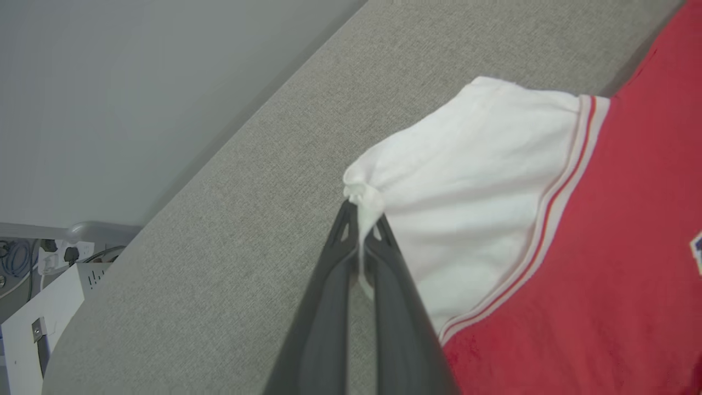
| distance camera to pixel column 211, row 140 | 48 cm |
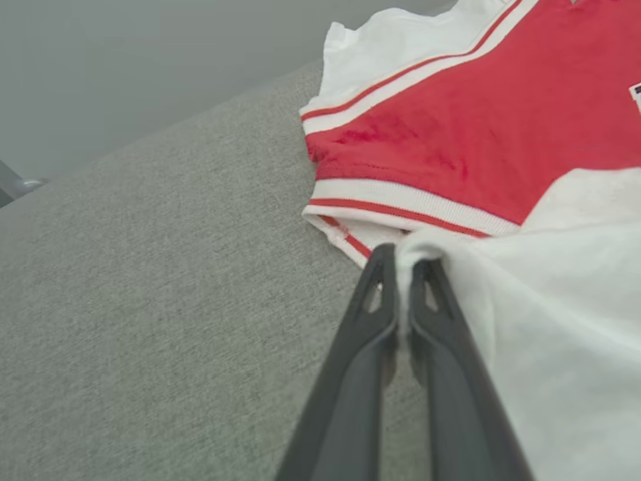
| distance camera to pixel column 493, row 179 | 17 cm |
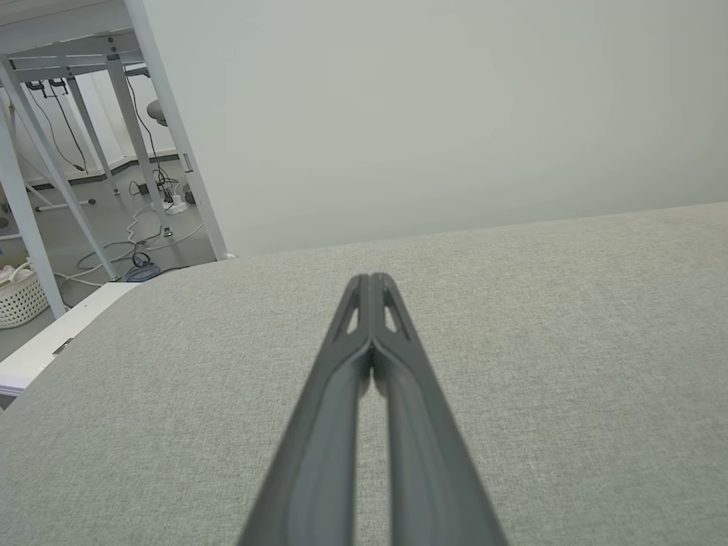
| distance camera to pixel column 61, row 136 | 228 cm |
